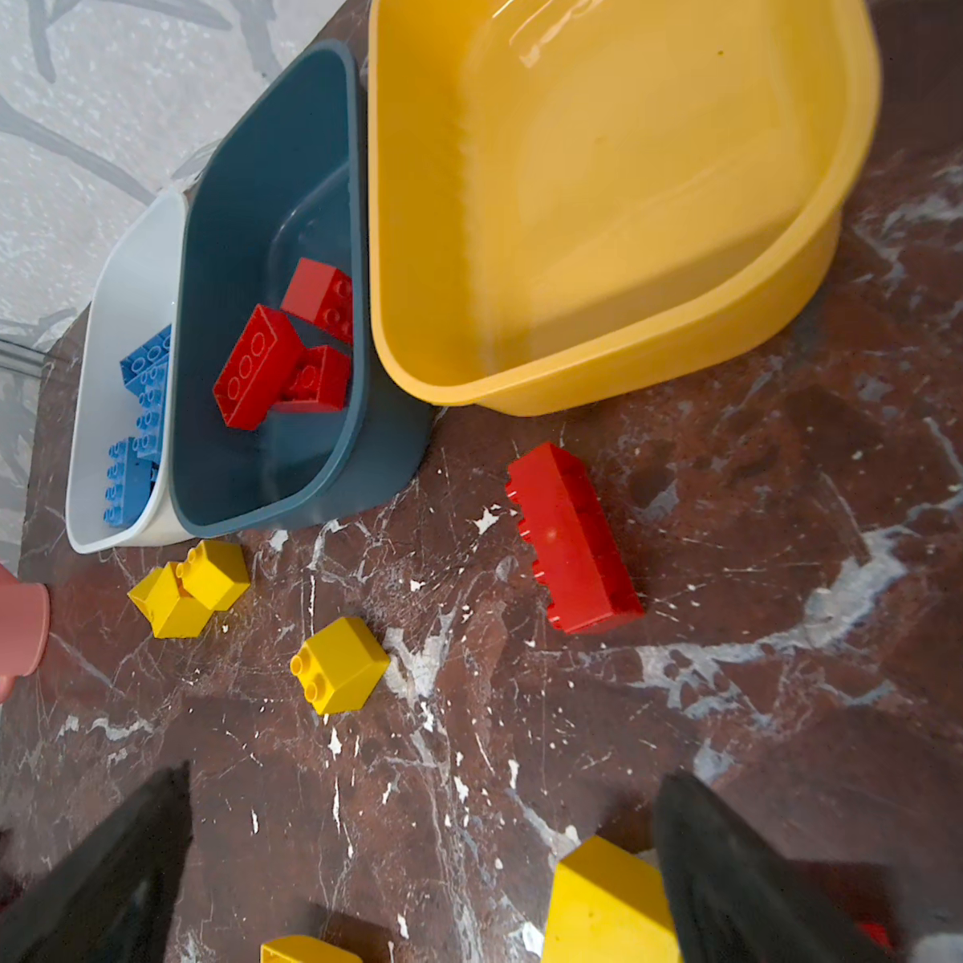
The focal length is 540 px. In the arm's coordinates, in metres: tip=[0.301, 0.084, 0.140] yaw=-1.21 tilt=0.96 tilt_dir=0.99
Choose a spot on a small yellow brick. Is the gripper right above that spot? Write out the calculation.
Small yellow brick: at (340, 664)
Going straight down, the gripper lands at: (659, 718)
Offset right in the picture ~ -0.142 m
Offset up in the picture ~ 0.014 m
Picture right, in the arm's axes = (cos(yaw), sin(yaw)) = (cos(-1.21), sin(-1.21)) = (0.353, -0.936)
Picture up, in the arm's axes = (-sin(yaw), cos(yaw)) = (0.936, 0.353)
Move = offset right * picture right + offset up * picture up = -0.142 * (0.353, -0.936) + 0.014 * (0.936, 0.353) = (-0.037, 0.138) m
Goal = tip + move = (0.301, 0.084) + (-0.037, 0.138) = (0.264, 0.222) m
Distance to move = sqrt((-0.037)**2 + 0.138**2) = 0.143 m
Lined up (within 0.02 m)? 0.143 >= 0.02, so no
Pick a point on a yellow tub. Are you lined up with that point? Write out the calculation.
Yellow tub: at (619, 155)
Going straight down, the gripper lands at: (659, 718)
Offset right in the picture ~ 0.009 m (measured in the arm's xy plane; from this camera angle, the point appears left of the landing spot)
Offset up in the picture ~ 0.216 m
Picture right, in the arm's axes = (cos(yaw), sin(yaw)) = (cos(-1.21), sin(-1.21)) = (0.353, -0.936)
Picture up, in the arm's axes = (-sin(yaw), cos(yaw)) = (0.936, 0.353)
Move = offset right * picture right + offset up * picture up = 0.009 * (0.353, -0.936) + 0.216 * (0.936, 0.353) = (0.205, 0.068) m
Goal = tip + move = (0.301, 0.084) + (0.205, 0.068) = (0.506, 0.152) m
Distance to move = sqrt(0.205**2 + 0.068**2) = 0.216 m
Lined up (within 0.02 m)? 0.216 >= 0.02, so no
